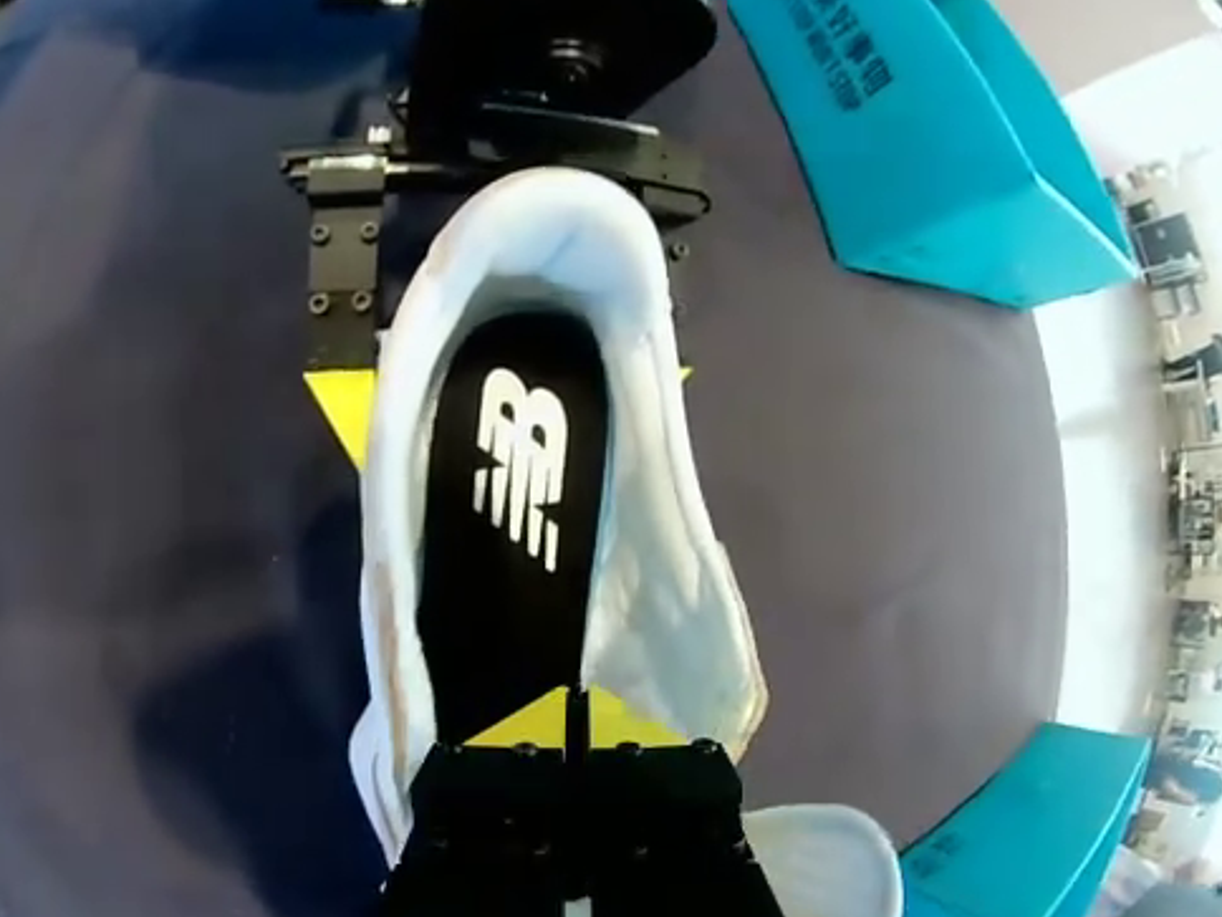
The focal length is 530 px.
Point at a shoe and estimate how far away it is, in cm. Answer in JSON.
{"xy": [541, 554], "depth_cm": 15.9}
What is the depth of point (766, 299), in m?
0.244
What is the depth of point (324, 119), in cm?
17.8
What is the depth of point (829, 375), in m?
0.255
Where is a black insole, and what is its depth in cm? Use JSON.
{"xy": [521, 423], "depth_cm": 15.8}
